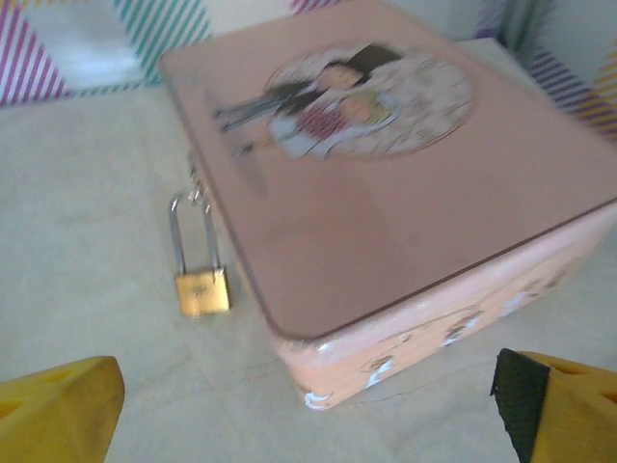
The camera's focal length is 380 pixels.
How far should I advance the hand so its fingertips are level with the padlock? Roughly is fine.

12 cm

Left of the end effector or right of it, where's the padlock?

left

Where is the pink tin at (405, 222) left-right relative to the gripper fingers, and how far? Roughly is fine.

4 cm right

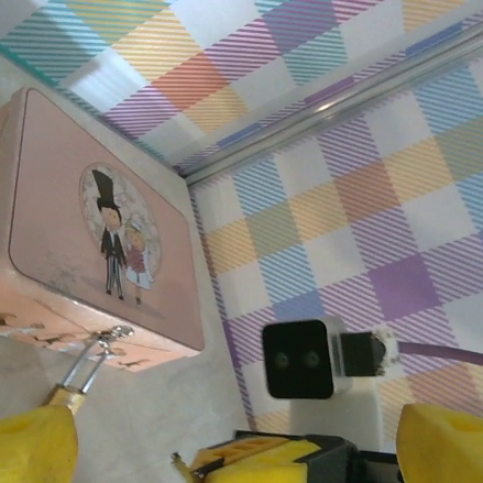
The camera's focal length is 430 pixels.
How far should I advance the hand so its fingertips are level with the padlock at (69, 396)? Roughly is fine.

20 cm

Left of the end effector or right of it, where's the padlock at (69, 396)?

left

